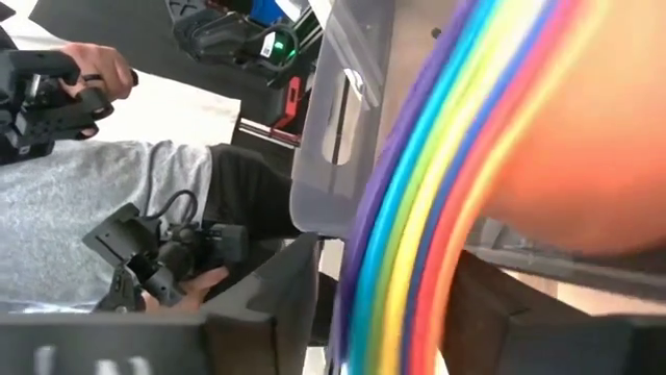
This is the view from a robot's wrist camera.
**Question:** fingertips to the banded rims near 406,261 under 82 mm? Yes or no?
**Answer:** Yes.

